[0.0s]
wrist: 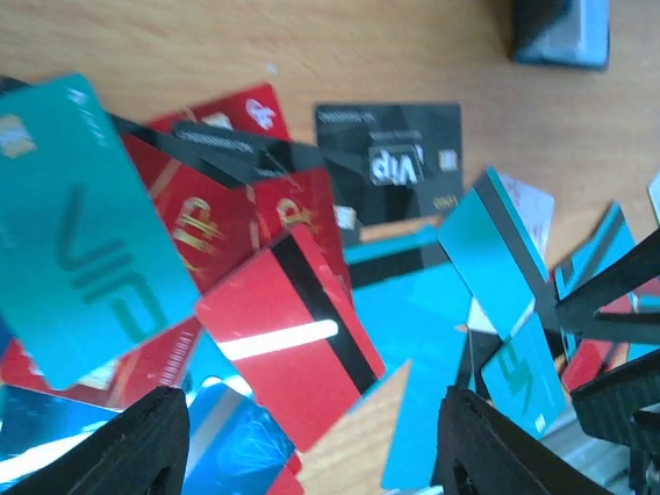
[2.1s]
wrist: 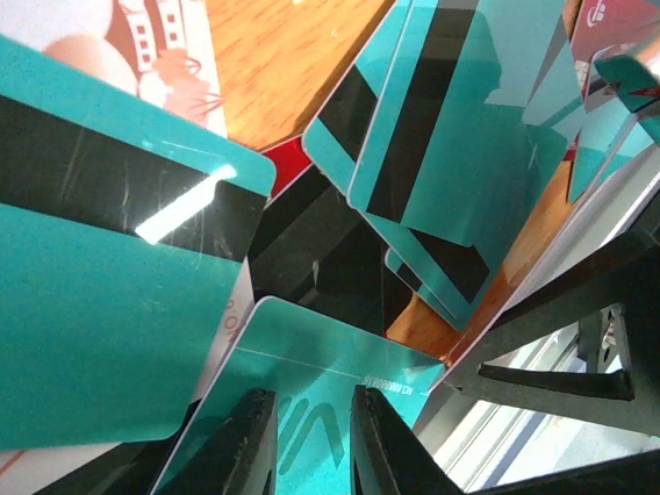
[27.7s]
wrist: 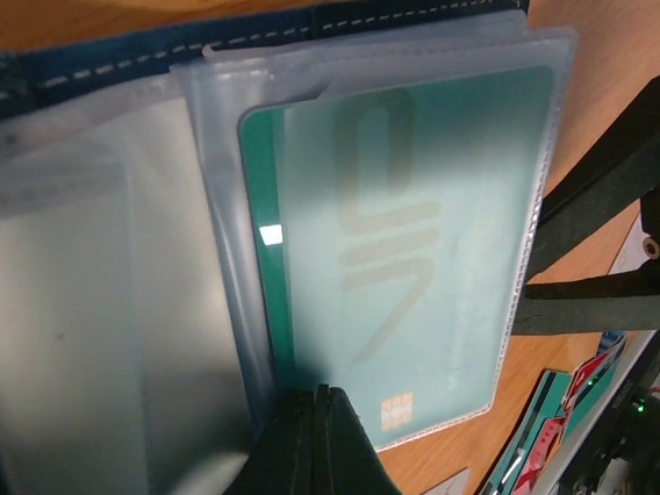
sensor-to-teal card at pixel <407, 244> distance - 3.2 in
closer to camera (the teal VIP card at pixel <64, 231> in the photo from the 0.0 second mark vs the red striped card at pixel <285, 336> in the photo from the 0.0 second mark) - the teal VIP card
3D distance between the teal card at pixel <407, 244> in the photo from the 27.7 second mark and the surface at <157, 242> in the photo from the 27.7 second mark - 1.7 in
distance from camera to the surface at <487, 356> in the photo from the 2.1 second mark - 6.1 in
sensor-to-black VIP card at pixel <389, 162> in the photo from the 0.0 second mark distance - 8.1 in
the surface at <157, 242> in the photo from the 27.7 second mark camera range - 2.5 in
